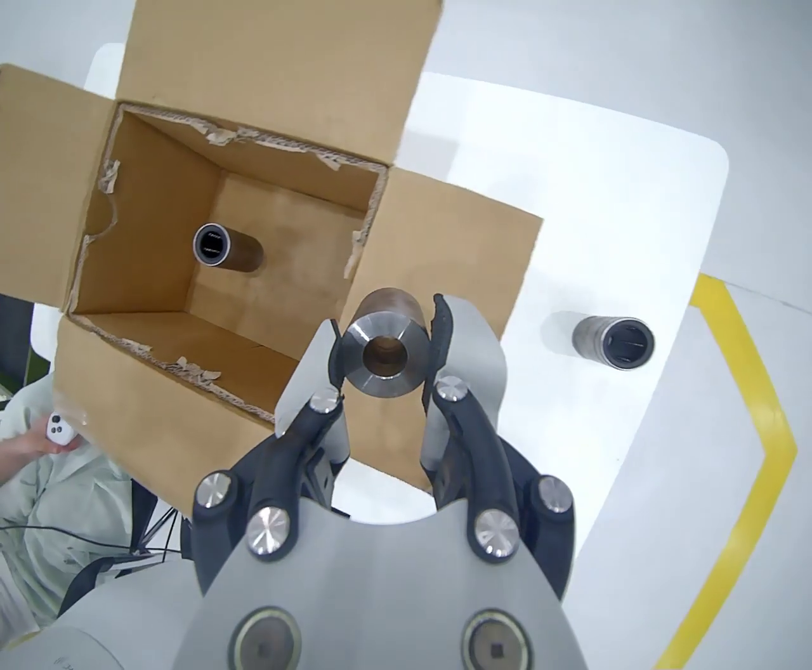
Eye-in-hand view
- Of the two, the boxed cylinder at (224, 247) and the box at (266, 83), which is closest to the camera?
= box
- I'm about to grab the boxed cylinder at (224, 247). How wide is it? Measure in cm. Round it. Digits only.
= 5
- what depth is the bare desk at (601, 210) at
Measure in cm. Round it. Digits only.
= 34
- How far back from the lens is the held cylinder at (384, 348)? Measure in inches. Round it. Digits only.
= 5
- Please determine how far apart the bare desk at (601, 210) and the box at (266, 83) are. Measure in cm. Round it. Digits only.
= 37
